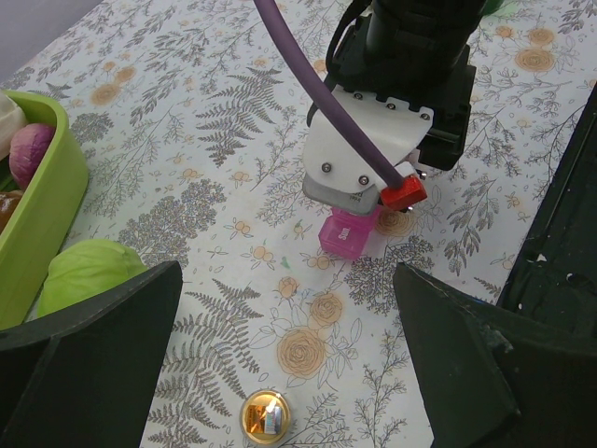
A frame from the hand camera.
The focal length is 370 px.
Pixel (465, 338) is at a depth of 89 millimetres.
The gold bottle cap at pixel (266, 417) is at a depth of 267 millimetres.
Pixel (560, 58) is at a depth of 400 millimetres.
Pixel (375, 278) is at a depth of 317 millimetres.
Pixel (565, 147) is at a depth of 348 millimetres.
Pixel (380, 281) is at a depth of 315 millimetres.
